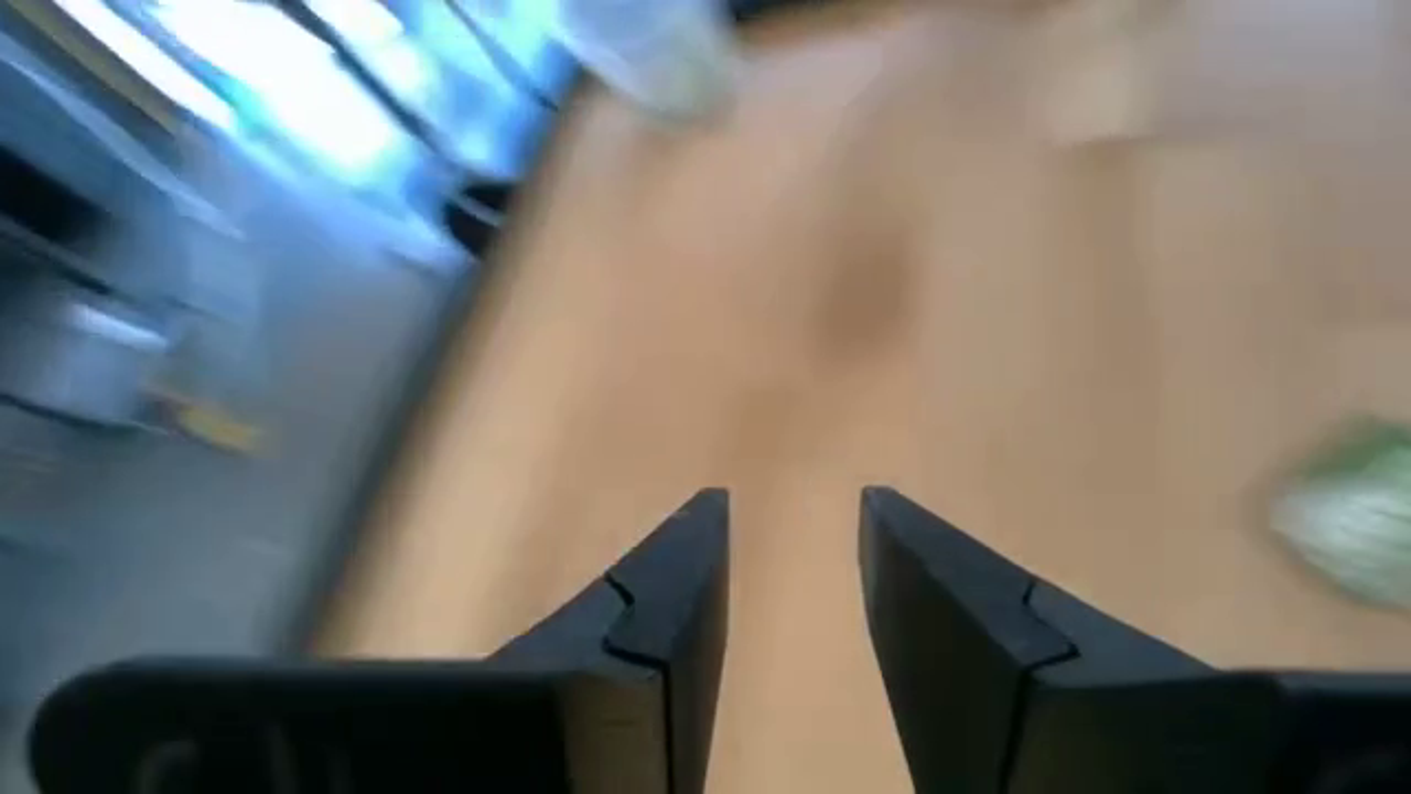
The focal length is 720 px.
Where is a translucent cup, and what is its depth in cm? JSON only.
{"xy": [658, 47], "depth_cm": 43.1}
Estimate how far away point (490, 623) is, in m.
0.333
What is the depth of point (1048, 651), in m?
0.060
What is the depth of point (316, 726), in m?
0.035
